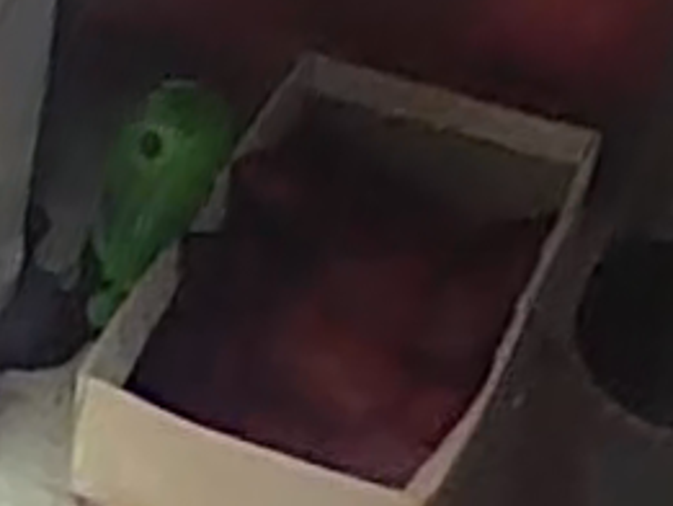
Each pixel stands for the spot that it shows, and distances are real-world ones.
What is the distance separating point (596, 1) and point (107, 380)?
204mm

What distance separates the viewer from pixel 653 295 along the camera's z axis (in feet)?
2.682

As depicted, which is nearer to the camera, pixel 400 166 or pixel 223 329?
pixel 223 329

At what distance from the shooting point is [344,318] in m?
0.563

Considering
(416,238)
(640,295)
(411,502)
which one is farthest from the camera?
(640,295)

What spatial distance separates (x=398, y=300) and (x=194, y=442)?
0.326 feet

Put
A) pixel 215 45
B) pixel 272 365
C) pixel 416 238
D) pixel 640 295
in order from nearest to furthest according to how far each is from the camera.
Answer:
pixel 272 365 < pixel 416 238 < pixel 215 45 < pixel 640 295

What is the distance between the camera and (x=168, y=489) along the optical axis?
0.516 metres

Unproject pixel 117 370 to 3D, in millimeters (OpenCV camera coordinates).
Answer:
(-60, 32, 521)

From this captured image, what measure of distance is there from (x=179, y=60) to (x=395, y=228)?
0.367ft

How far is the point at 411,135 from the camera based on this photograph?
622 mm

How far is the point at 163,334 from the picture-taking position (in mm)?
533

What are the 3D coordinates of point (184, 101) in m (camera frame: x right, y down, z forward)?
(-0.042, -0.041, 0.523)

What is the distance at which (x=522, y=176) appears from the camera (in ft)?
2.030

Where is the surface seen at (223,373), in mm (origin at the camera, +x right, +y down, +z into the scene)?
(-31, 33, 532)

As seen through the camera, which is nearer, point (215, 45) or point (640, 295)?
point (215, 45)

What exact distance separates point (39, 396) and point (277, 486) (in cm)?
9.9

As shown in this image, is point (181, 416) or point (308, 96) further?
point (308, 96)

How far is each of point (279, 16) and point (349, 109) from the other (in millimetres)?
46

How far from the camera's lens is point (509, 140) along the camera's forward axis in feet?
2.056

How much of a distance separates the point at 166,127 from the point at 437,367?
0.348ft

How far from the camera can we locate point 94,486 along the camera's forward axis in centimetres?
52.7

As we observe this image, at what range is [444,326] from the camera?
566 mm
